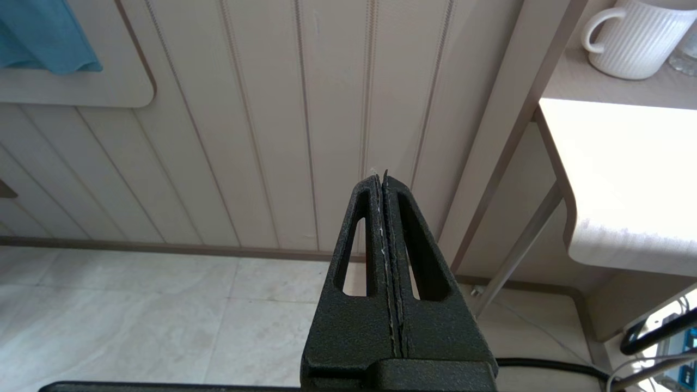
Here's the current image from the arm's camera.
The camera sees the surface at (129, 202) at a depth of 94.5 cm.
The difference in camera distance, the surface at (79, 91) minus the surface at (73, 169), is -17.5 cm.
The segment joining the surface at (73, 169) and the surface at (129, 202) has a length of 14.5 cm.
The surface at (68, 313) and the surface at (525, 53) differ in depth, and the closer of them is the surface at (525, 53).
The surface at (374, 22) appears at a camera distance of 56.8 cm.
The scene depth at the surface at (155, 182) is 88.0 cm.
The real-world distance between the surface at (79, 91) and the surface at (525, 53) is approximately 78.0 cm.
